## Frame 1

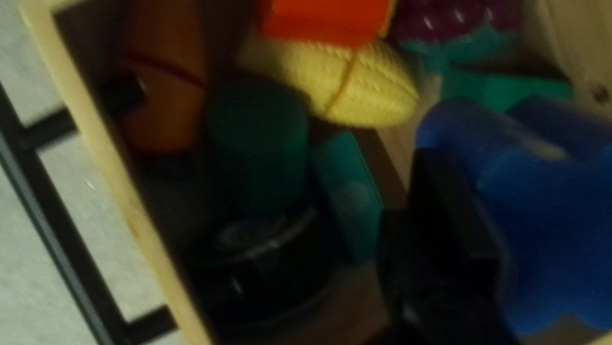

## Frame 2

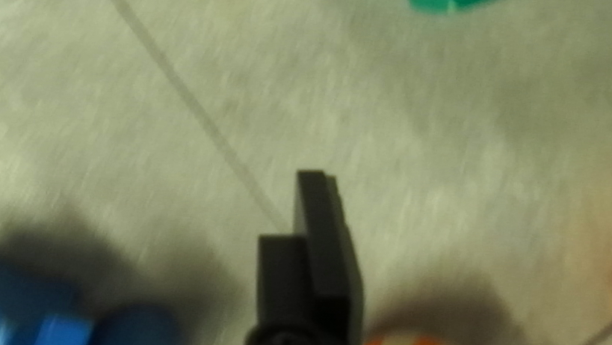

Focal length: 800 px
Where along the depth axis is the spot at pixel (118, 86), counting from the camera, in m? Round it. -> 0.22
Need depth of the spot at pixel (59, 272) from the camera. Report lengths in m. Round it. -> 0.23
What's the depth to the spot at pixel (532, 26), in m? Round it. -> 0.24
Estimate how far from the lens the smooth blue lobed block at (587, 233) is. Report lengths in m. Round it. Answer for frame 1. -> 0.14
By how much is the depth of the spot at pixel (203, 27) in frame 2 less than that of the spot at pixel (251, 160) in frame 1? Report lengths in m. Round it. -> 0.08
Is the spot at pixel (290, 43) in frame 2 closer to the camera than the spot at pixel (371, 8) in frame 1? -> Yes.
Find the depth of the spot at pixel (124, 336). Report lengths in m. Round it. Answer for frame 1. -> 0.27
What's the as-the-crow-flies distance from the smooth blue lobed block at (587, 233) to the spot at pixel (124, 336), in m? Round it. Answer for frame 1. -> 0.17
